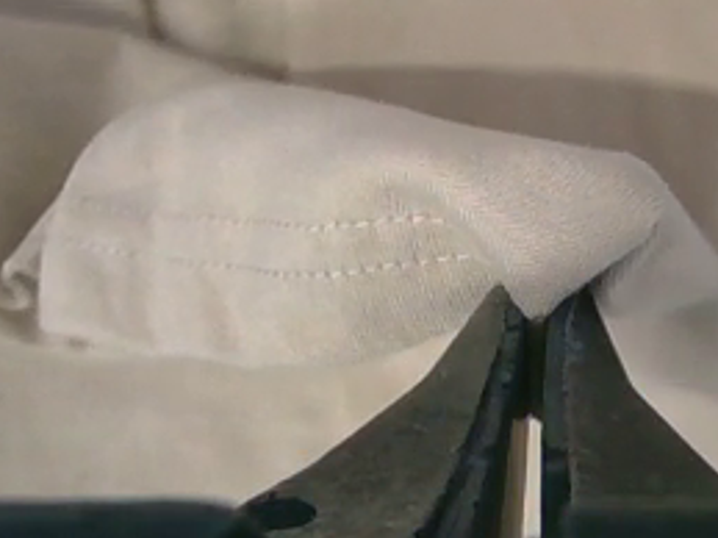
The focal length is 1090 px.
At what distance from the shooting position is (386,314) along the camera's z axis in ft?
0.502

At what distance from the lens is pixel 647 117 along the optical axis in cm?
19.8

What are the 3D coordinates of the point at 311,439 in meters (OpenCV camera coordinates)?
(-0.009, 0.035, 0.236)

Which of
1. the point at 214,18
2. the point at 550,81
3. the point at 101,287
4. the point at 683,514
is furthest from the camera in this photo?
the point at 214,18

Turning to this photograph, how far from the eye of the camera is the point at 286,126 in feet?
0.506

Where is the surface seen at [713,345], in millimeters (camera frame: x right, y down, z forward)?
(59, 13, 177)

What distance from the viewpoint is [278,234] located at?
0.156 m

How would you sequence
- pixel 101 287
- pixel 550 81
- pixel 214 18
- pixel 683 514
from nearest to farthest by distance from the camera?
pixel 683 514
pixel 101 287
pixel 550 81
pixel 214 18

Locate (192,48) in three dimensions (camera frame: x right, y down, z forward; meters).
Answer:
(-0.033, -0.045, 0.231)

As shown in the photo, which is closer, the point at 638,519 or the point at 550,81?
the point at 638,519

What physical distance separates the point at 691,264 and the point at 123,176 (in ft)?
0.284

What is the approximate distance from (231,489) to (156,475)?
0.017 meters

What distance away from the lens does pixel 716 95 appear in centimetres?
19.2

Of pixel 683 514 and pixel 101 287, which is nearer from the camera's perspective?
pixel 683 514

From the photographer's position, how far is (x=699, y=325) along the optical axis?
172 mm

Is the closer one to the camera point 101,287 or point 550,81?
point 101,287

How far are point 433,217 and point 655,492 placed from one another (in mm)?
67

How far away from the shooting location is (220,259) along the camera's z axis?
0.538 feet

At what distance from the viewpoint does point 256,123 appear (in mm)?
158

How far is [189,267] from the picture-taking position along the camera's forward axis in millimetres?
168

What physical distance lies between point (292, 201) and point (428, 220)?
0.070 ft
